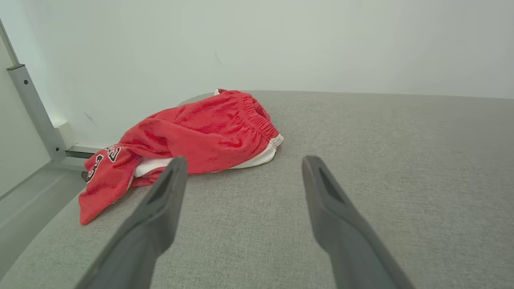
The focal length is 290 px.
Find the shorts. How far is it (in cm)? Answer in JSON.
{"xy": [194, 135], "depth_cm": 29.9}
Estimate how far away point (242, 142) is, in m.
0.30
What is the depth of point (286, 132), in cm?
38.1
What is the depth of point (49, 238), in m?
0.29
